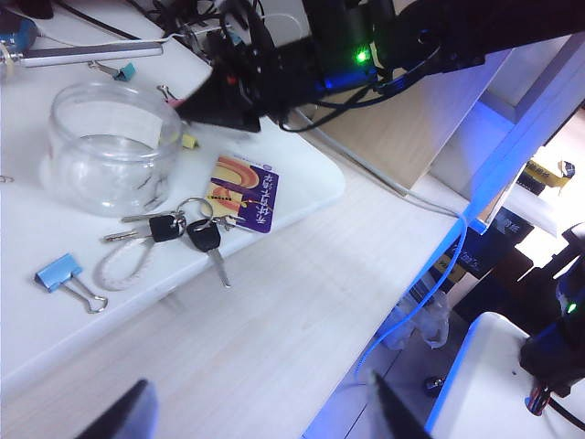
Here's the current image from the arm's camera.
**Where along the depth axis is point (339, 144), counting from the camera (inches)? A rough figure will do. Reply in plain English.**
Around 27 in.

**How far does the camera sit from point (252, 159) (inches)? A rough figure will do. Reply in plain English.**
It's about 19 in away.

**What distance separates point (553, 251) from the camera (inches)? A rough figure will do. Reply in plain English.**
About 49 in.

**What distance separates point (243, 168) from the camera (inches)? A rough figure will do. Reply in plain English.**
It's 18 in away.

